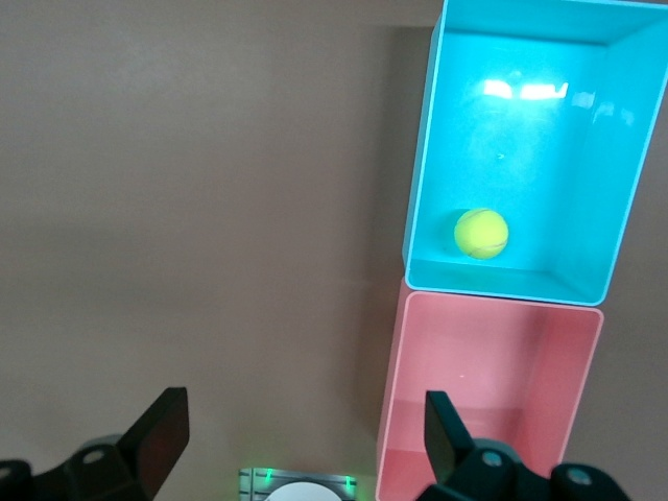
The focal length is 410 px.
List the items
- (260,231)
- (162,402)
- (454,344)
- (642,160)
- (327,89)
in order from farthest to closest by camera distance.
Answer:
(454,344)
(260,231)
(327,89)
(642,160)
(162,402)

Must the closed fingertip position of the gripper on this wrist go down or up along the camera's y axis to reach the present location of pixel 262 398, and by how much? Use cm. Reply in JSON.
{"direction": "down", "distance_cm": 17.0}

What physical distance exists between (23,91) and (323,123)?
39.2 cm

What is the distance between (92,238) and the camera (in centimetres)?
57.0

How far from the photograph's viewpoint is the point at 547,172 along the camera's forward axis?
0.54 meters

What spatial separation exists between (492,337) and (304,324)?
0.28 meters

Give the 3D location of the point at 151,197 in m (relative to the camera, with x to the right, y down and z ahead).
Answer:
(-0.254, -0.075, 0.553)

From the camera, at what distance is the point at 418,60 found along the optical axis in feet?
1.65

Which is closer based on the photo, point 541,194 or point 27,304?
point 541,194

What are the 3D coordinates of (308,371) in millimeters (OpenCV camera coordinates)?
(-43, 182, 619)

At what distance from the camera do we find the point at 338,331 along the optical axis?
23.64 inches

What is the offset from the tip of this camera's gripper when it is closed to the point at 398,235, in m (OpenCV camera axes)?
(0.096, -0.083, 0.398)

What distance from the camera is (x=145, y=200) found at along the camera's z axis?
55.5 centimetres

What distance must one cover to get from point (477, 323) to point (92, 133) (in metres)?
0.60

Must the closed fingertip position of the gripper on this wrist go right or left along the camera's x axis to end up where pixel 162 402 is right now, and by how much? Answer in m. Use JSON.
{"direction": "left", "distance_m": 0.048}

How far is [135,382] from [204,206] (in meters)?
0.31

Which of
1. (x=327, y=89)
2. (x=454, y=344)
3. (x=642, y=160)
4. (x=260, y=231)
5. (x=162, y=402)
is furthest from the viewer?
(x=454, y=344)

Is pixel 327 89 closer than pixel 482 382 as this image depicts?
Yes

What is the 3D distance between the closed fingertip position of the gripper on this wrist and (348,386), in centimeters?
48.5

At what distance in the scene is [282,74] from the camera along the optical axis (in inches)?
20.07

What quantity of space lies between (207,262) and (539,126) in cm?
48.6

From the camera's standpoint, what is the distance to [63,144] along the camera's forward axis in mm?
537

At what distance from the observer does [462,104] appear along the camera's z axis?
1.700 feet

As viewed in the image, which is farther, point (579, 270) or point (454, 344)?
point (454, 344)

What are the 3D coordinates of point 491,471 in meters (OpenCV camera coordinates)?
(0.038, 0.054, 0.099)

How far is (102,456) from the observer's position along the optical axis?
106 millimetres

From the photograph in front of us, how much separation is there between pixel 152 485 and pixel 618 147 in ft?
1.81
